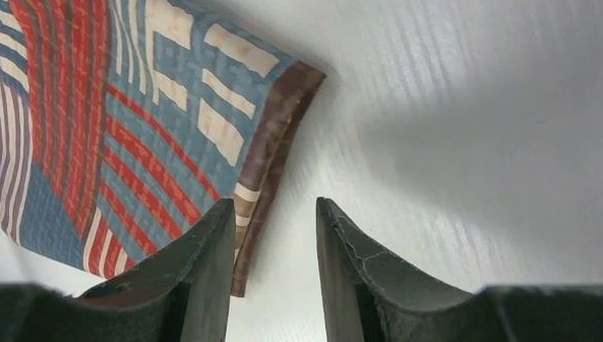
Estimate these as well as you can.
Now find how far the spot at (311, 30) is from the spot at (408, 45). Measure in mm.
Best guess: 36 millimetres.
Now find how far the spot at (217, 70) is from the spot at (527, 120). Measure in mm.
Best guess: 104 millimetres.
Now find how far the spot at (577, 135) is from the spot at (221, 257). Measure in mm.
Best guess: 99 millimetres.
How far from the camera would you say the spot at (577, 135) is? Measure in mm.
I'd say 119 millimetres.
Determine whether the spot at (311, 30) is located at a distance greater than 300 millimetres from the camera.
No
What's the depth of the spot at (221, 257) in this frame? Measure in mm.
Around 112 millimetres.
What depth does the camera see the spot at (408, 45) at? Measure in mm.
Somewhere near 137 millimetres.
